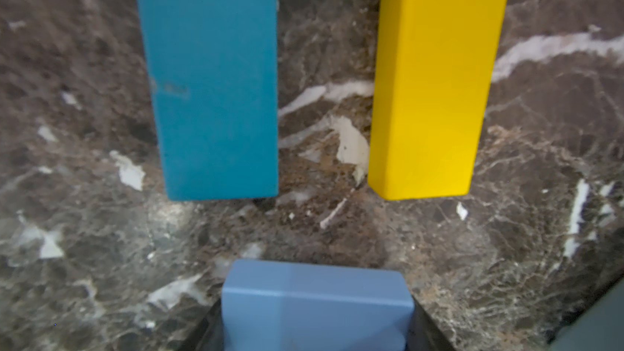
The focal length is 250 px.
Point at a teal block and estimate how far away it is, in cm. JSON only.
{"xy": [213, 73], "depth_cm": 6.0}
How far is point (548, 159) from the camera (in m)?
0.10
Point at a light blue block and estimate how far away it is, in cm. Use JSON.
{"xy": [313, 308], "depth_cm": 7.9}
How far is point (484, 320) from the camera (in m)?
0.13
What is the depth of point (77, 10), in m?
0.06
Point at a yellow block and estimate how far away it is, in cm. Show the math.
Pixel: (435, 77)
Edges: (375, 74), (490, 86)
Size in the image = sqrt((490 - 375)^2 + (86 - 74)^2) = 116 px
Real size ≈ 3.3 cm
Depth = focal length * real size / size in the image = 250 * 3.3 / 116 = 7.1 cm
